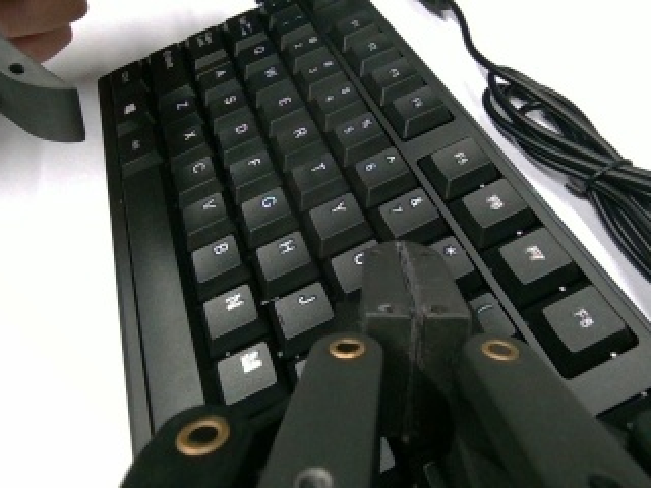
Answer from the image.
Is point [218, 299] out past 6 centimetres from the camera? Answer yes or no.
yes
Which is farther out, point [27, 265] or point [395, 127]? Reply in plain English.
Depth comparison of point [27, 265] and point [395, 127]: the farther is point [27, 265].
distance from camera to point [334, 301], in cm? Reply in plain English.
The camera sees point [334, 301] at a depth of 12.3 centimetres.
